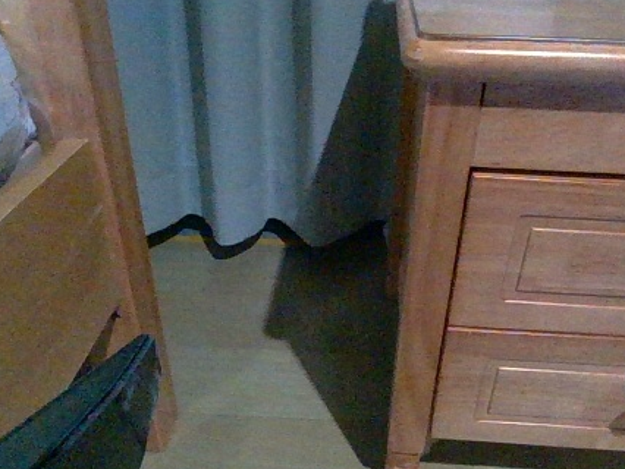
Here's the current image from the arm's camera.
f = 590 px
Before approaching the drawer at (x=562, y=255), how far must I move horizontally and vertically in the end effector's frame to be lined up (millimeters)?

Right by 165 mm, then down by 167 mm.

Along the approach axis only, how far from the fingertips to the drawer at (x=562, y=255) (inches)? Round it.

12 in.

